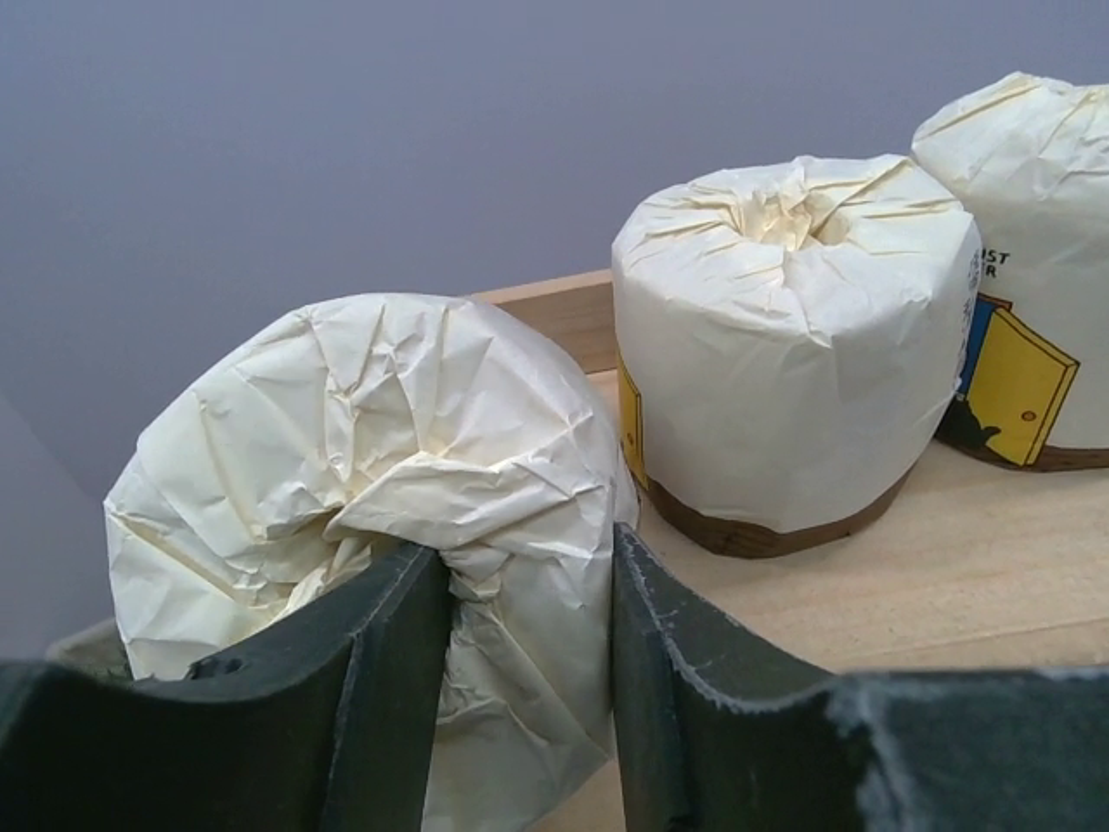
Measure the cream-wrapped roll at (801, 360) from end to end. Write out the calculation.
Physical size: about 13.7 cm
Opposite edges: (790, 164), (812, 543)
Size in the image = sqrt((812 - 790)^2 + (543 - 164)^2) = 380 px
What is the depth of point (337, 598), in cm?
9.5
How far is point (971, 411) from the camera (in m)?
0.265
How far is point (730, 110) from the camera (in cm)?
45.5
